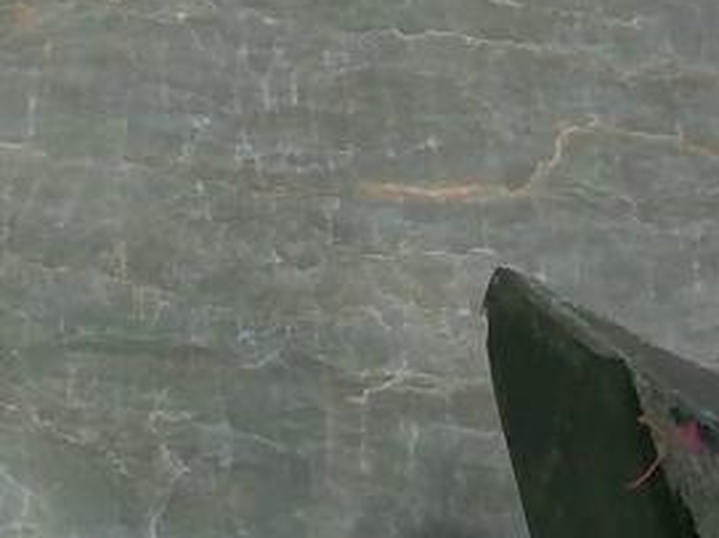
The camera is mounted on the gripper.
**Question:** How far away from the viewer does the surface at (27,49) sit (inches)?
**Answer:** 18.7 inches

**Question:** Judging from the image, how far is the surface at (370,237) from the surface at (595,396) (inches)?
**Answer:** 14.3 inches

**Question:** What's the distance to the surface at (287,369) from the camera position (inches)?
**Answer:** 17.8 inches

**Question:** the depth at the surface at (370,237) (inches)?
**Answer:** 18.8 inches

